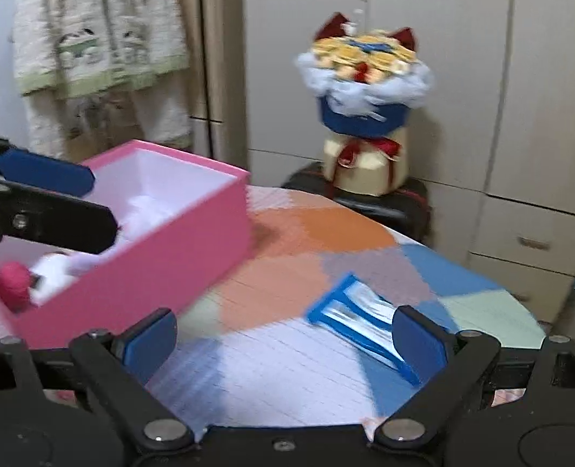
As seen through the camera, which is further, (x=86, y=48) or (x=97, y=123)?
(x=97, y=123)

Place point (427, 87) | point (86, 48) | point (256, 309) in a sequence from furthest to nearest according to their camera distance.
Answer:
1. point (86, 48)
2. point (427, 87)
3. point (256, 309)

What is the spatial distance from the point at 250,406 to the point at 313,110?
907 millimetres

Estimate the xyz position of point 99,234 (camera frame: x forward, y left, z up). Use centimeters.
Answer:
(14.0, 7.1, 0.0)

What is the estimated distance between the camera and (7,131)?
1.359 meters

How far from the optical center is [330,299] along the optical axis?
394 mm

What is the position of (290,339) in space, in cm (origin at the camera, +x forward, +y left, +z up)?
(38.0, -0.3, -10.2)

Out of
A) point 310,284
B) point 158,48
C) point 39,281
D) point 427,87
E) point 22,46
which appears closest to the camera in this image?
point 39,281

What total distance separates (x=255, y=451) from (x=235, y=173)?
0.404 meters

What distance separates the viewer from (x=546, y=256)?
0.980 metres

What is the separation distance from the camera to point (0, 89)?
1.259 m

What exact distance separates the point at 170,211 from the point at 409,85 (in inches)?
19.67

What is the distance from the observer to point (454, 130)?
3.076 ft

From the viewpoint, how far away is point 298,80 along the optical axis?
105.0cm

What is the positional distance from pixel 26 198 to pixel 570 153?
3.548ft

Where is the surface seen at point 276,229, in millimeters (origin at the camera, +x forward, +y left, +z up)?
(551, 15, 6)

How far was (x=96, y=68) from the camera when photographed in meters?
0.990

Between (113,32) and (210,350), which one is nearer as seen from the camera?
(210,350)

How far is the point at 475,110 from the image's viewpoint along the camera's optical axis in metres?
0.889

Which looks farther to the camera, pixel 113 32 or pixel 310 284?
pixel 113 32

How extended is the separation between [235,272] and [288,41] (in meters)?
0.778

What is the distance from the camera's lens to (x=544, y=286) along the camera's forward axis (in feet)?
3.364

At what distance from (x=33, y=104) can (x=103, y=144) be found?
0.669 m
